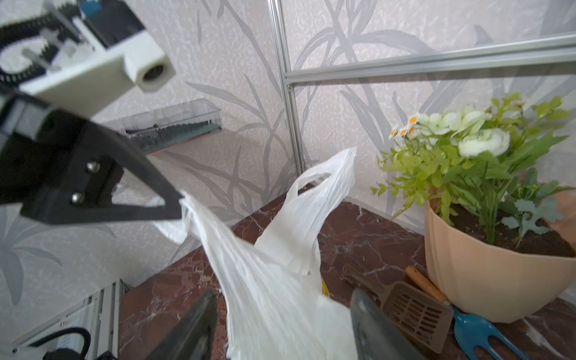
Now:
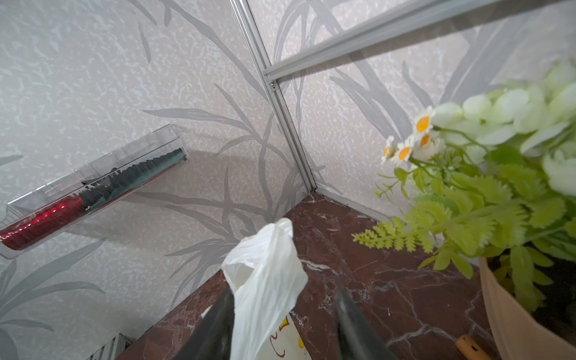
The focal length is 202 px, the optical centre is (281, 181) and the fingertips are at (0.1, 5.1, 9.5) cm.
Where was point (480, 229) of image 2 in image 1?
[433, 166]
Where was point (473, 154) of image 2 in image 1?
[431, 141]
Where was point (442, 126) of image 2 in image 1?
[421, 122]
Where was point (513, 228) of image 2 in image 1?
[444, 166]
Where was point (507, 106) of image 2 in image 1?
[448, 119]
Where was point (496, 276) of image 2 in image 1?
[433, 211]
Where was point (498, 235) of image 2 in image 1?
[439, 169]
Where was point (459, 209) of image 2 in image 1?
[424, 160]
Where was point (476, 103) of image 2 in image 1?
[435, 116]
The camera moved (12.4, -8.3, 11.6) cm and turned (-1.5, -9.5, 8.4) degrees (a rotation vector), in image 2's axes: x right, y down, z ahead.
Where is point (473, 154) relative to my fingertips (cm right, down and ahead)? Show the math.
In image 1: (431, 141)
Lens distortion: small
Corrected for the turn = (431, 141) rotated by (1.5, 9.5, -8.4) degrees = (483, 101)
Parallax in y = 101 − 154 = -53 px
Pixels from centre = 101 − 181 = -80 px
Depth = (focal length × move down − pixels from centre × move ahead) / parallax = (202 × (-8.3) − (-80) × 11.6) / (-53) = (-1676.6 − (-928)) / (-53) = -748.6 / (-53) = 14.1 cm
Right of the camera ≈ 13.4 cm
Down from the camera ≈ -1.7 cm
From the fingertips = (right, down, depth) − fingertips = (13.4, -1.7, 14.1) − (0.1, 5.1, 9.5) = (13.3, -6.8, 4.6) cm
Is that point where the fingertips would close? no
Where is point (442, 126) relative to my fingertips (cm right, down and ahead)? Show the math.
In image 1: (421, 122)
Lens distortion: small, but non-square pixels can throw off triangulation
Estimated depth ≈ 13.8 cm
Right of the camera ≈ 11.0 cm
Down from the camera ≈ -3.5 cm
From the fingertips = (right, down, depth) − fingertips = (11.0, -3.5, 13.8) − (0.1, 5.1, 9.5) = (10.9, -8.6, 4.3) cm
Is that point where the fingertips would close? no
